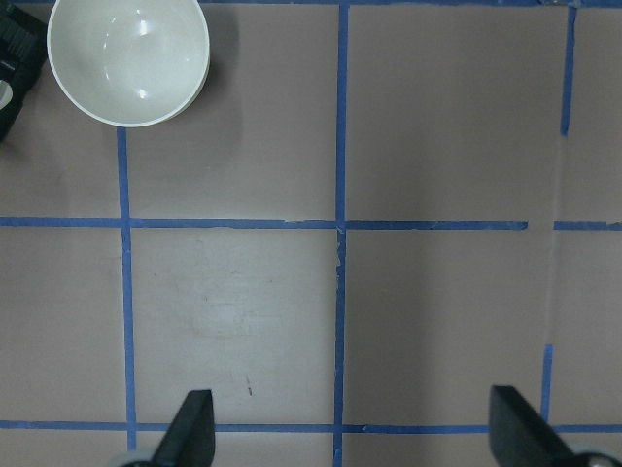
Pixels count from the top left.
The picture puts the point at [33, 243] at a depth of 50 centimetres.
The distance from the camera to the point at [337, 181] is 49 centimetres.
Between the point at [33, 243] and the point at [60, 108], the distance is 15 centimetres.
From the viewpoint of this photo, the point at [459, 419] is 53 centimetres away.
